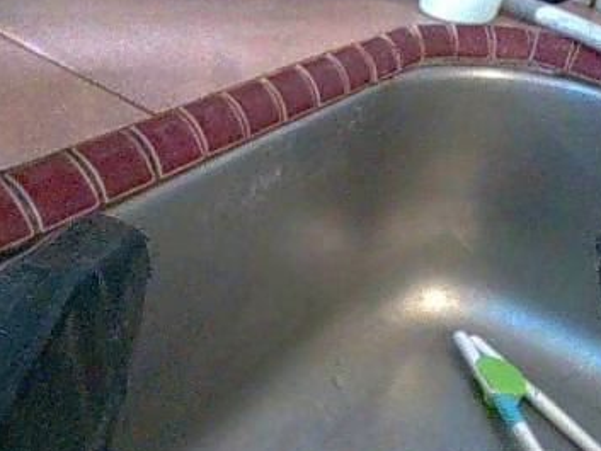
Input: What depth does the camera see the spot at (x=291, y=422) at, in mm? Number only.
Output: 293
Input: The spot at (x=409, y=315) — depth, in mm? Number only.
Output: 341
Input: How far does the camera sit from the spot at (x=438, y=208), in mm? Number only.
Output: 320
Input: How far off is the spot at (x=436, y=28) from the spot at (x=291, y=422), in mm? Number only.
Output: 184
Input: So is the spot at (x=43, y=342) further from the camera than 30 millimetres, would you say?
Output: Yep.
